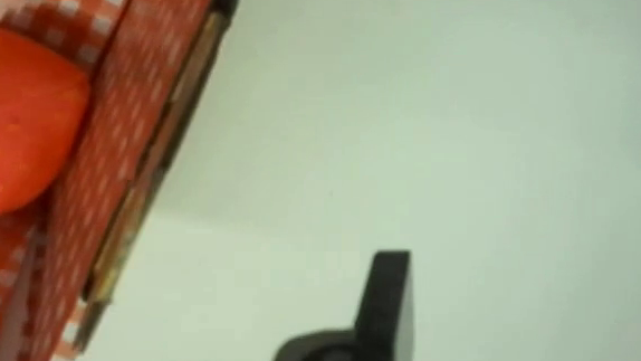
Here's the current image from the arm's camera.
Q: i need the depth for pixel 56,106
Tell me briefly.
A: About 249 millimetres from the camera.
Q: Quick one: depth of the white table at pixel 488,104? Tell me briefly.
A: That's 283 millimetres.
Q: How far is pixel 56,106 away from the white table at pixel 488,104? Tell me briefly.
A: About 136 millimetres, straight-line.
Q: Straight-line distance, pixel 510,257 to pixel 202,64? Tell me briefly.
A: Roughly 164 millimetres in a straight line.
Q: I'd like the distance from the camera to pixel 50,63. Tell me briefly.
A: 254 millimetres, roughly.
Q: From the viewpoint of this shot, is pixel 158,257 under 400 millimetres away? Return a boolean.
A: true
